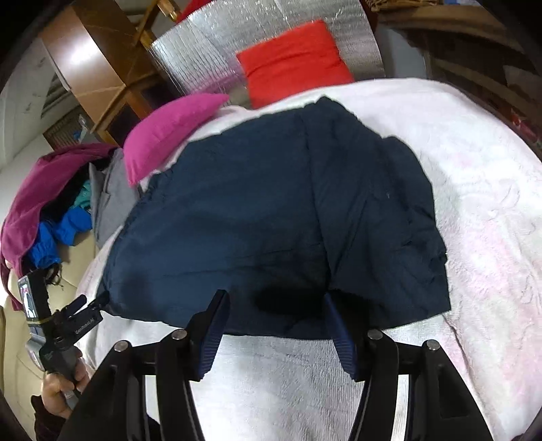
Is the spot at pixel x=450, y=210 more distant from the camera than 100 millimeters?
Yes

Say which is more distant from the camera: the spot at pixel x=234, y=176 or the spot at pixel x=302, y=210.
The spot at pixel x=234, y=176

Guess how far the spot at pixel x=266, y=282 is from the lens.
141 millimeters

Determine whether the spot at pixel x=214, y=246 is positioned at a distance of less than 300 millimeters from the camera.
Yes

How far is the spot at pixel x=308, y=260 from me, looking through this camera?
136 millimeters

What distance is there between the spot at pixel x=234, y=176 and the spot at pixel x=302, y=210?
97 millimeters

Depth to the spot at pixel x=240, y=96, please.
856 millimeters

